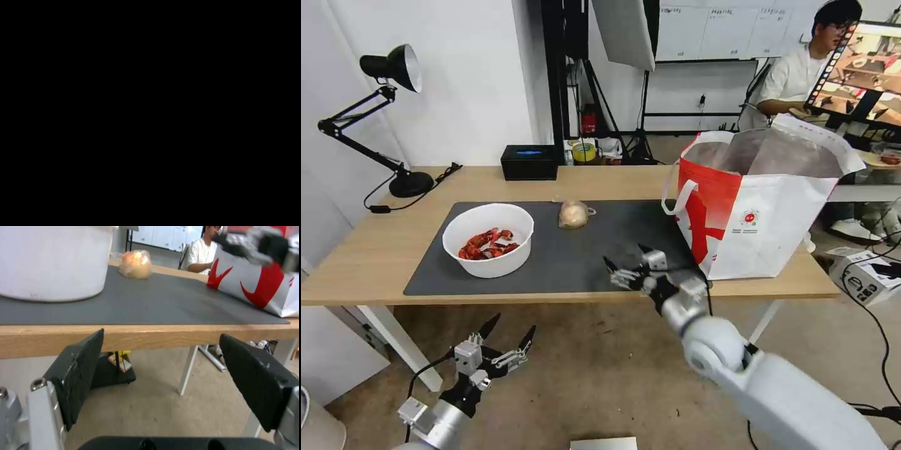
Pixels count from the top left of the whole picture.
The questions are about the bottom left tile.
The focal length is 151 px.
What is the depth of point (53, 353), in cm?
17.5
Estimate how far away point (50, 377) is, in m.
0.08
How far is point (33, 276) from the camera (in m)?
0.19
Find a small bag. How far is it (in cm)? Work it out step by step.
Position in the image: (136, 264)
Edge pixels: (119, 264), (151, 264)
Apparent span = 151 − 119 = 32 px
True span ≈ 9.8 cm
Distance = focal length × true span ÷ apparent span = 151 × 9.8 ÷ 32 = 46.2 cm
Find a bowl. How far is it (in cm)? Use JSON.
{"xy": [52, 259], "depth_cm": 18.8}
